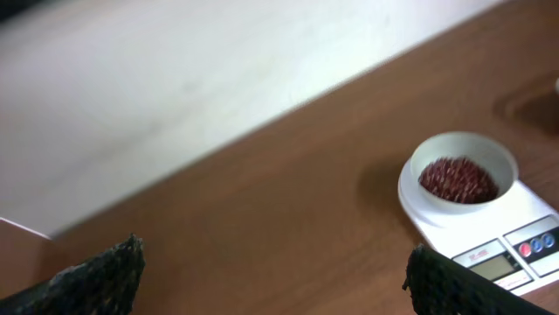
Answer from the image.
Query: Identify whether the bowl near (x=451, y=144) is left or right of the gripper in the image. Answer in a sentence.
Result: To reach the bowl, the hand has to go right.
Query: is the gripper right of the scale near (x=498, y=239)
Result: no
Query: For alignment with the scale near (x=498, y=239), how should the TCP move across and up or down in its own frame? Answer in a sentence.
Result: The in-plane displacement from the gripper axis to the scale near (x=498, y=239) amounts to 28.3 cm to the right and 18.2 cm down.
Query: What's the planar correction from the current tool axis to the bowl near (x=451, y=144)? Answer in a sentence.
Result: The alignment correction needed for the bowl near (x=451, y=144) in the end effector's frame is 25.2 cm to the right and 9.3 cm down.
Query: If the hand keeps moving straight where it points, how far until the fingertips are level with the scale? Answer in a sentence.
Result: The forward distance from the fingertips along the gripper's axis to the scale is 21.0 cm.
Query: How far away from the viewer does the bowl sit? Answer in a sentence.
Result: Along the camera's viewing axis, the bowl is 41.5 cm out.
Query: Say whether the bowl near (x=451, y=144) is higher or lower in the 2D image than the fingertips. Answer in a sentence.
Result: In the 2D image, the bowl near (x=451, y=144) appears higher than the fingertips.
